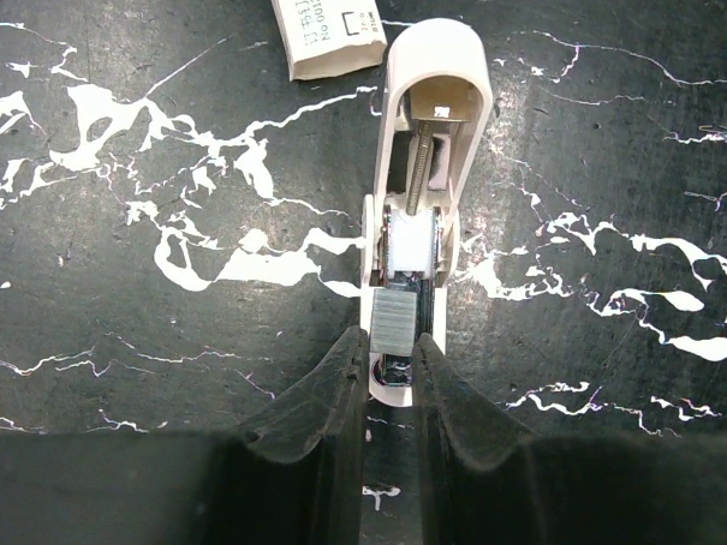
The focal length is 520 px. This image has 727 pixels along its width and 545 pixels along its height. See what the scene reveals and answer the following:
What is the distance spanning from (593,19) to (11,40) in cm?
19.0

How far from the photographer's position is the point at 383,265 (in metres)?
0.153

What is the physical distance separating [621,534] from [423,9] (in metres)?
0.179

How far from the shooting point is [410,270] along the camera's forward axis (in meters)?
0.154

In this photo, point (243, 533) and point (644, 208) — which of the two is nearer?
point (243, 533)

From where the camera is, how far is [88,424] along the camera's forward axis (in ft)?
0.551

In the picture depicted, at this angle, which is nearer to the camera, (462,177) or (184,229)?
(462,177)

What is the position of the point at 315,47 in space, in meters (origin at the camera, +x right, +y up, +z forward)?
(-0.014, 0.065, 0.152)

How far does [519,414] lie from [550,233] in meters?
0.063

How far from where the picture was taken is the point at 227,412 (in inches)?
6.69

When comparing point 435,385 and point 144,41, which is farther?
point 144,41

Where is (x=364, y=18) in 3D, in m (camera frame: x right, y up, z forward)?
(0.001, 0.075, 0.153)

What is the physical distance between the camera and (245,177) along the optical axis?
0.560ft

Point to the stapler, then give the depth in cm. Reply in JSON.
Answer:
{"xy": [429, 117], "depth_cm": 11.3}

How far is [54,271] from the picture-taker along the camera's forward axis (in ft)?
0.550

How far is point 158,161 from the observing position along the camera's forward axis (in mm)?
169

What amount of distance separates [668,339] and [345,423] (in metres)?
0.145

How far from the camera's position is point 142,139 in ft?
0.555
